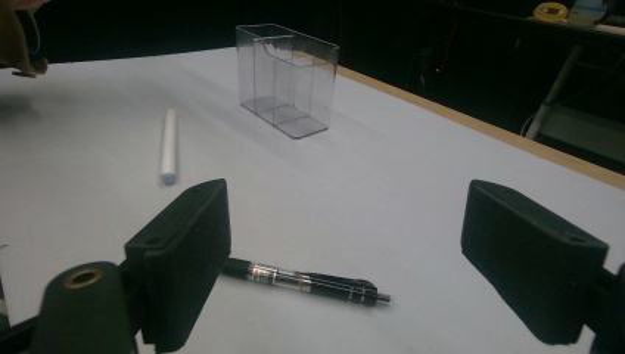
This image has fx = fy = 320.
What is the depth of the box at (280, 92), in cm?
40.5
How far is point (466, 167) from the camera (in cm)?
36.3
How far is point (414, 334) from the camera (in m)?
0.191
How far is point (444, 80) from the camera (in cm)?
205.5
